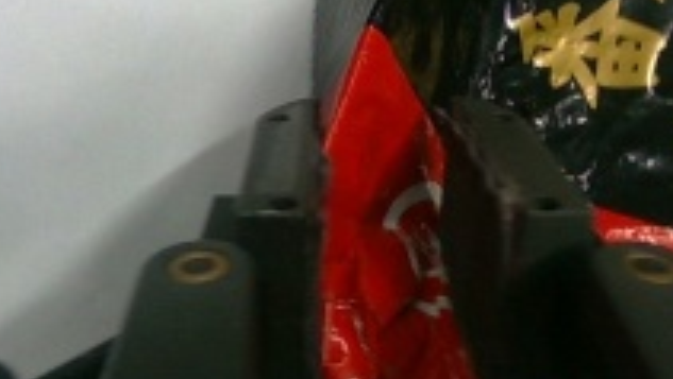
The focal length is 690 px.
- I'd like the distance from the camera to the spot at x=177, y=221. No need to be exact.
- approximately 110 millimetres
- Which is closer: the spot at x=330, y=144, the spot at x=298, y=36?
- the spot at x=330, y=144
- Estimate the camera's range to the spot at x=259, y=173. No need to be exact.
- approximately 80 millimetres
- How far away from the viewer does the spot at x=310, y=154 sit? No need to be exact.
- approximately 85 millimetres
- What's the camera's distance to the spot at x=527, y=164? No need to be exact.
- approximately 83 millimetres
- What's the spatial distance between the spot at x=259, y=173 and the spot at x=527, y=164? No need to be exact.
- approximately 32 millimetres
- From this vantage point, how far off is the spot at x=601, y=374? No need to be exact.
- approximately 66 millimetres
